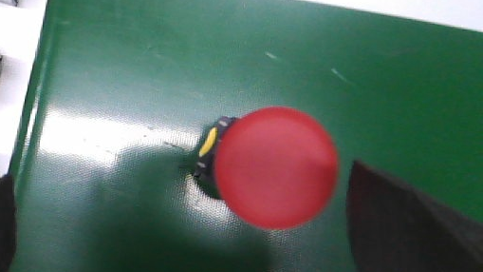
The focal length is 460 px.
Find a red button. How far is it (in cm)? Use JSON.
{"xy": [275, 167], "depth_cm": 15.1}
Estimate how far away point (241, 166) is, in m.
0.152
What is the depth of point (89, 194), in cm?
21.3
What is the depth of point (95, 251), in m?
0.210
